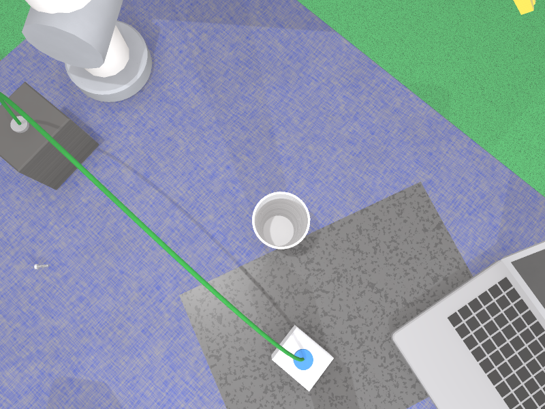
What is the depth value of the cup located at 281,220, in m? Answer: approx. 0.651 meters
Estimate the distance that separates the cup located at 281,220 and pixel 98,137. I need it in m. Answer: approx. 0.322 meters
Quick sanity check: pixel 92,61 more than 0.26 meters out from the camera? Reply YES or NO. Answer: YES
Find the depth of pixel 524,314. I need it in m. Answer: approx. 0.622 meters
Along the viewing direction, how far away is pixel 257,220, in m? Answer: approx. 0.574 meters
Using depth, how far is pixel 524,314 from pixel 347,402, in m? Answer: approx. 0.293 meters
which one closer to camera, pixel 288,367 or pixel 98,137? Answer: pixel 288,367
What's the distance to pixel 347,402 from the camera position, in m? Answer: approx. 0.605 meters
